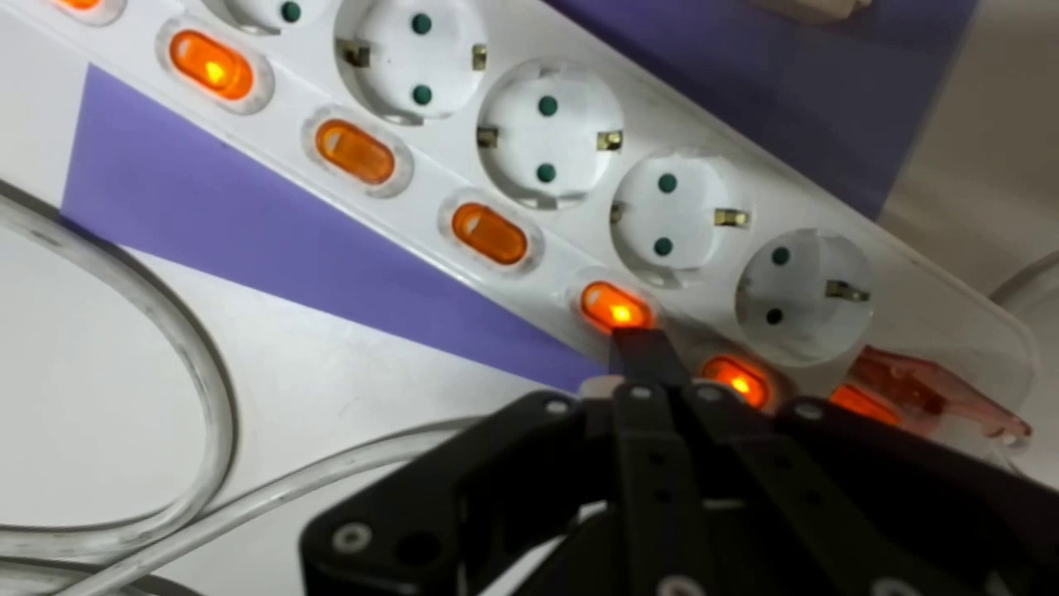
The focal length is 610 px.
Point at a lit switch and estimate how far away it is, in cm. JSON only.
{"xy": [613, 306], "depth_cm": 17.2}
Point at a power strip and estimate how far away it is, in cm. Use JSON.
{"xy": [927, 306], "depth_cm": 17.2}
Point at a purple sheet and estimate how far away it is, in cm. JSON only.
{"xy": [273, 227], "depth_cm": 20.3}
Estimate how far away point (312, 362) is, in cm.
21.4
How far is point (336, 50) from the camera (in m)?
0.158
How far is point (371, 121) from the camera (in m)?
0.161
